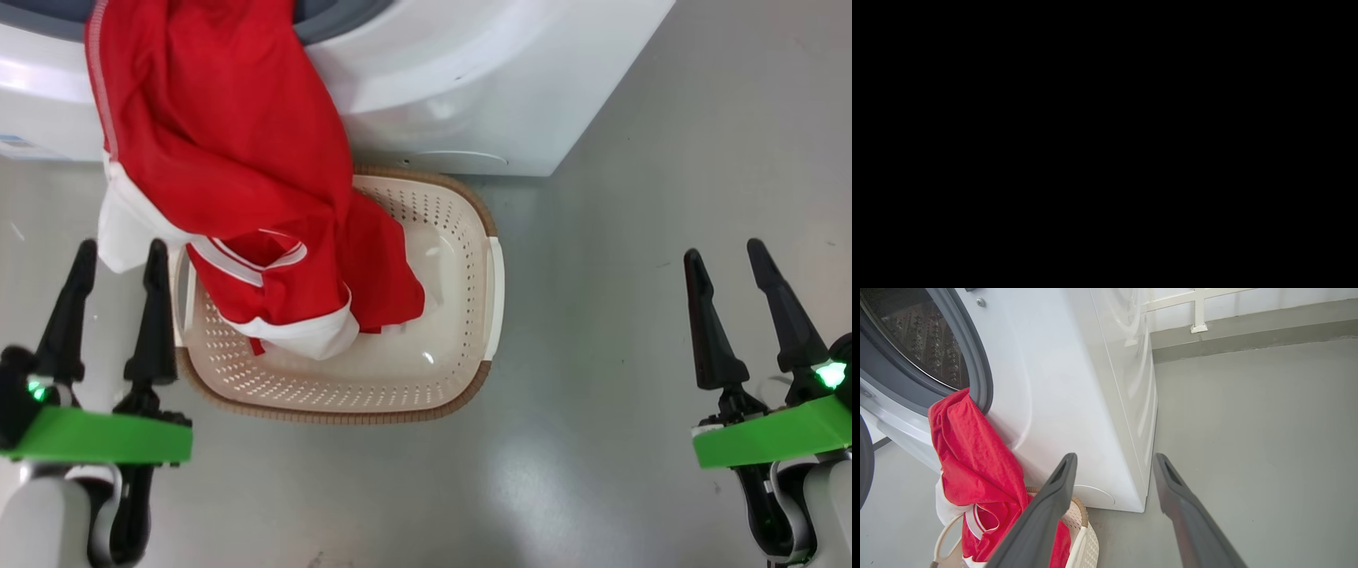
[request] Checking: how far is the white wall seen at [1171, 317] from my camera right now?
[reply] 1020 millimeters
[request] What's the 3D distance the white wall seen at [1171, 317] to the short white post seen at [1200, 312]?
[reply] 156 millimeters
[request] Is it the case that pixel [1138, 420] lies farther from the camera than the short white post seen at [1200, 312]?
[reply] Nope
